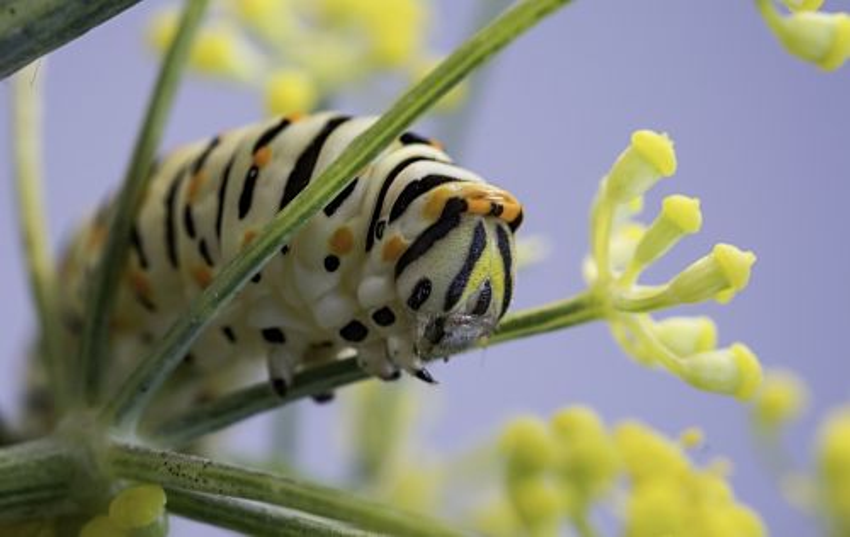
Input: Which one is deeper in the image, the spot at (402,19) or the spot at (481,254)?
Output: the spot at (402,19)
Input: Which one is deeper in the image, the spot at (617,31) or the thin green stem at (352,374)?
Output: the spot at (617,31)
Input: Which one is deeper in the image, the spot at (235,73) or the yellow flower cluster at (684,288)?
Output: the spot at (235,73)
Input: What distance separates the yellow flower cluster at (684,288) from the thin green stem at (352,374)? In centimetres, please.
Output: 1.5 cm
